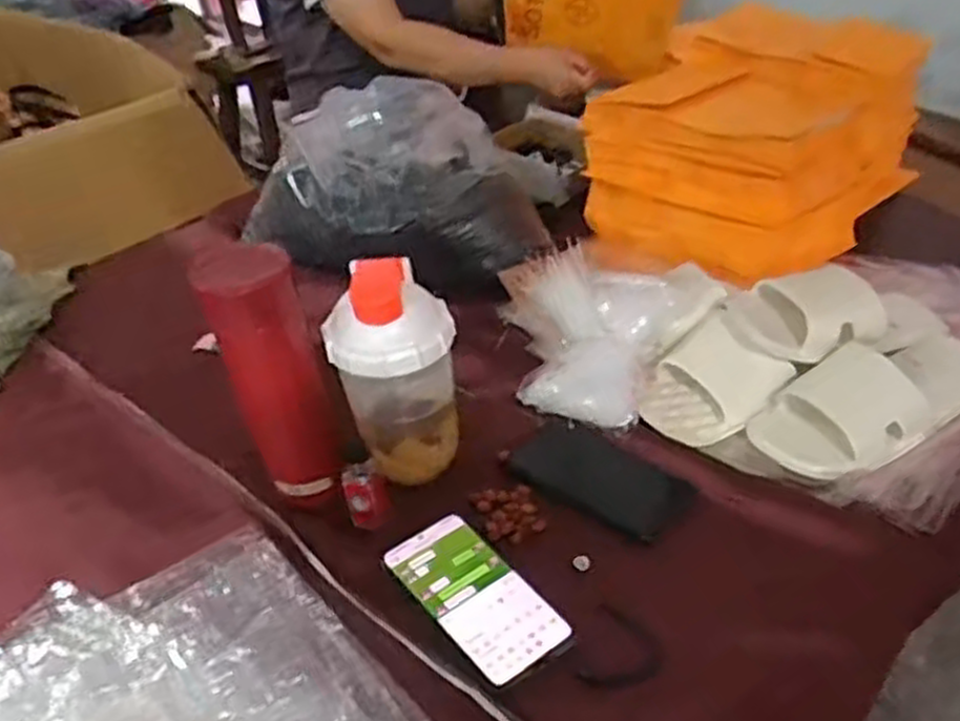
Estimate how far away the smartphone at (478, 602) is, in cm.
63.7
